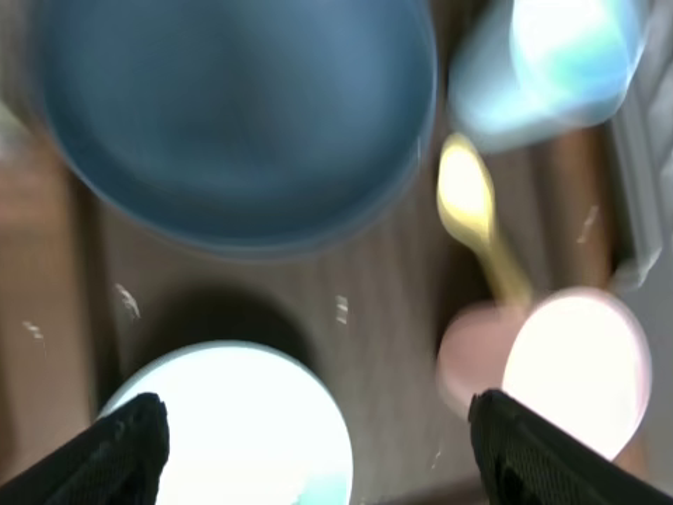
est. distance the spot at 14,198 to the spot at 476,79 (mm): 255
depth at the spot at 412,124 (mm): 241
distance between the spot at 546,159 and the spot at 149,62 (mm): 260
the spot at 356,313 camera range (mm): 272
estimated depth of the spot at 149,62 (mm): 250
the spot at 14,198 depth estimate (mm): 228
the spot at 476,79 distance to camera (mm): 254
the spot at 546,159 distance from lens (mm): 316
